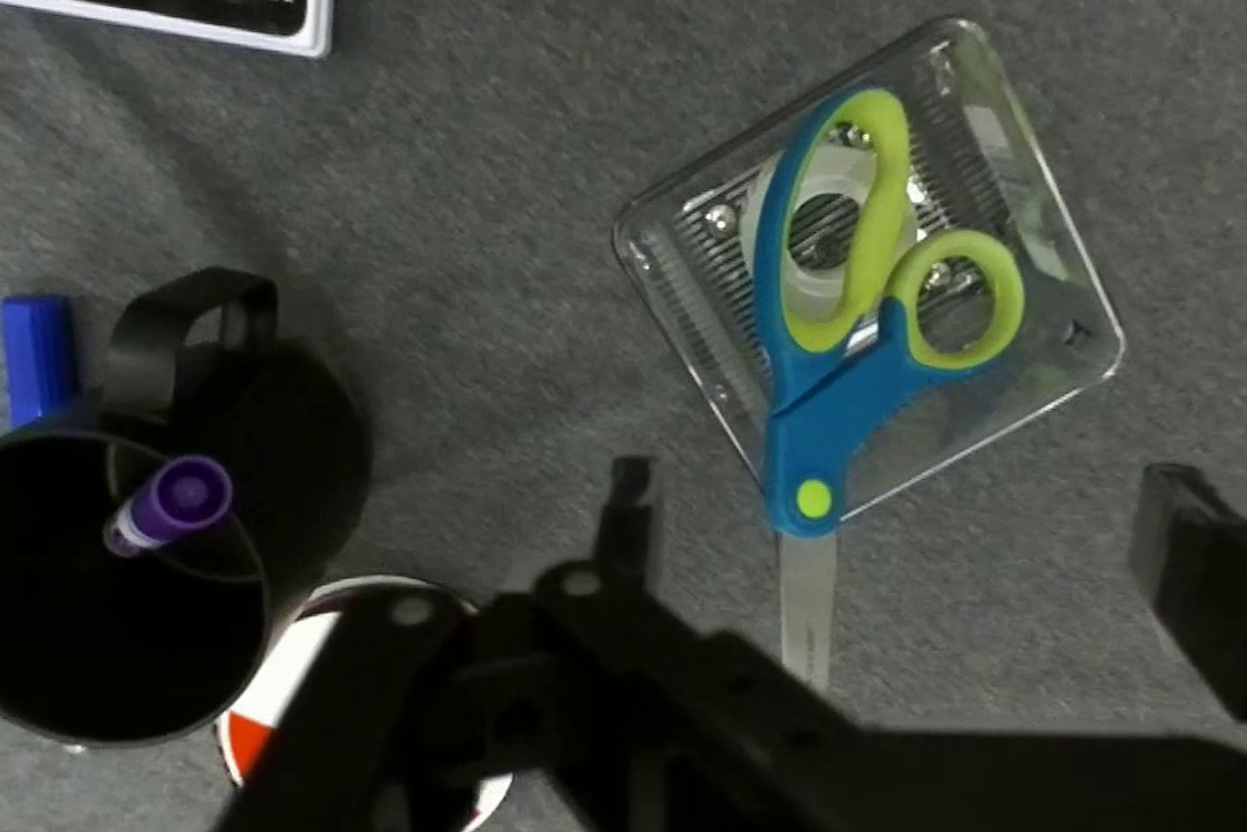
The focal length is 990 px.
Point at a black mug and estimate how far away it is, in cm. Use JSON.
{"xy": [108, 645], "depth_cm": 26.2}
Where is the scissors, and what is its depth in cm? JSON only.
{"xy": [839, 391], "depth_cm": 25.3}
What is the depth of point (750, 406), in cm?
33.0
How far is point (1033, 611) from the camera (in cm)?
36.2
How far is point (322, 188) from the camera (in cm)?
30.3
